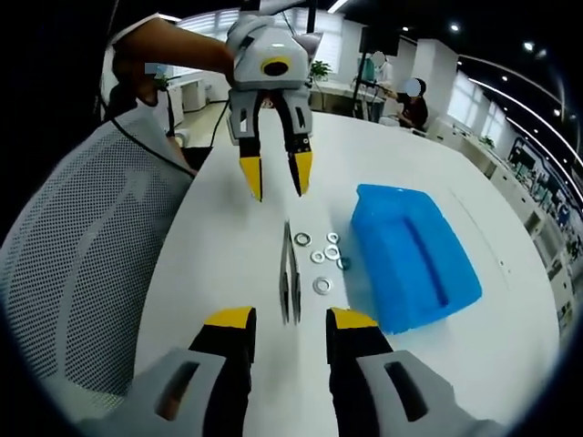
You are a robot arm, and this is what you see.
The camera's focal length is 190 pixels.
Input: From the viewpoint of this shot, is the tweezers at (289, 274) under 13 in away? Format: JSON
Output: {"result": true}
Input: What is the direct line distance between the washers at (320, 258) and the spot at (256, 64)? Give it in inches. Format: JSON
Output: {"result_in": 8.3}
Input: What depth would a depth sensor at the camera report for the washers at (320, 258)? Give it in inches. Format: JSON
Output: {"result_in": 8.0}
Input: What is the depth value of the spot at (256, 64)? Give it in inches. Format: JSON
Output: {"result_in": 5.2}
Input: Which is nearer to us in this shot, the spot at (316, 67) or the spot at (321, 309)? Format: JSON
Output: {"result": "spot at (321, 309)"}
Input: Need the closer of the spot at (281, 106) and the spot at (327, 105) to the camera. Format: JSON
Output: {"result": "spot at (281, 106)"}
Input: What's the camera's distance to the spot at (250, 181)? Give it in inches. Format: JSON
Output: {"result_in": 7.5}
Input: From where this photo was taken, how far away is the spot at (322, 305)? Give it in inches. Format: JSON
Output: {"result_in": 6.5}
